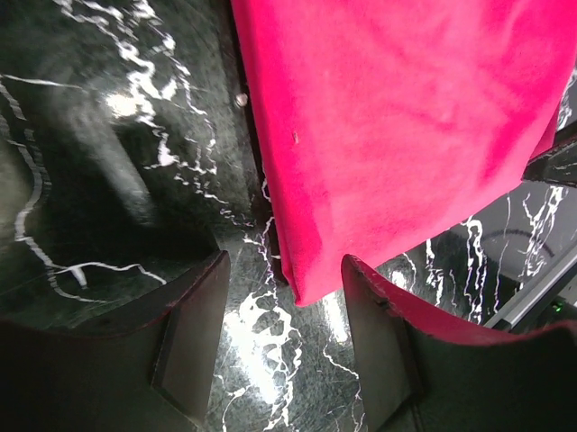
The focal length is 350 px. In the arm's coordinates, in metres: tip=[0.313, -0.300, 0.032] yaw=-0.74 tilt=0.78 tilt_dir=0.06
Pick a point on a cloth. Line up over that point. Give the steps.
Cloth: at (403, 112)
Where the gripper would land: (260, 248)
Error right in the picture ~ 0.066 m
Error up in the picture ~ 0.061 m
Picture right, in the arm's axes = (cos(yaw), sin(yaw)) = (cos(-0.74), sin(-0.74)) = (0.738, -0.674)
Picture up, in the arm's axes = (-sin(yaw), cos(yaw)) = (0.674, 0.738)
Move = error right * picture right + error up * picture up = 0.066 * (0.738, -0.674) + 0.061 * (0.674, 0.738) = (0.090, 0.001) m
Target = tip + move = (0.313, -0.300) + (0.090, 0.001) = (0.403, -0.299) m
Length of the move = sqrt(0.090**2 + 0.001**2) = 0.090 m
Lined up to begin with (within 0.02 m)? 0.090 >= 0.02, so no
